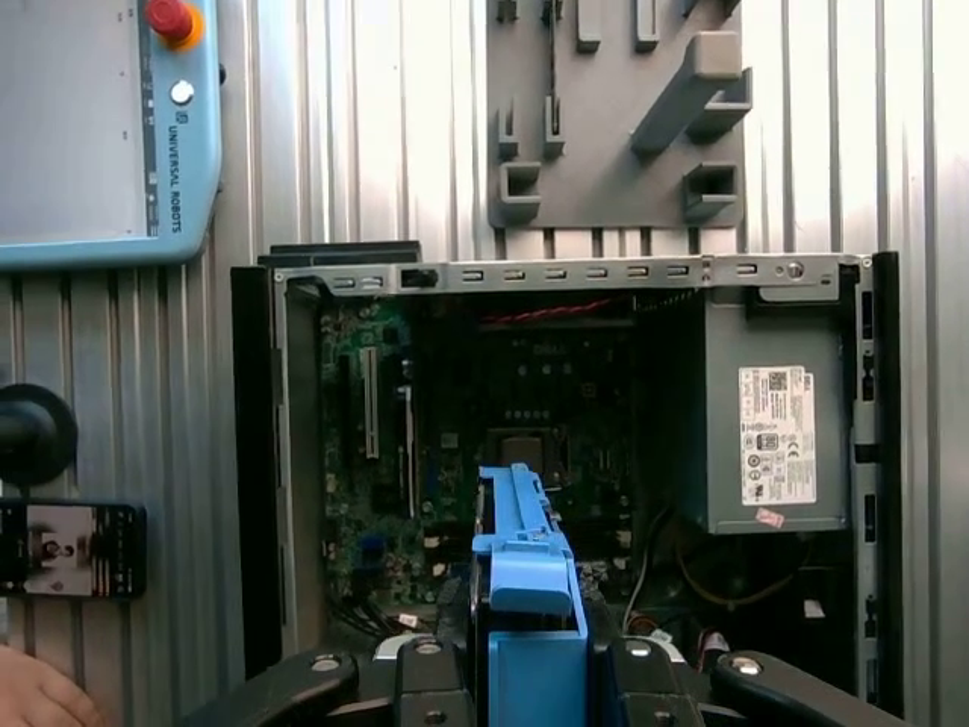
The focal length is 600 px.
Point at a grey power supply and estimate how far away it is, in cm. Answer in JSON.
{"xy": [774, 426], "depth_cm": 33.4}
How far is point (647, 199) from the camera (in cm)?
48.3
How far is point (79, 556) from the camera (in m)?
0.48
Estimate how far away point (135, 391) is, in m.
0.49
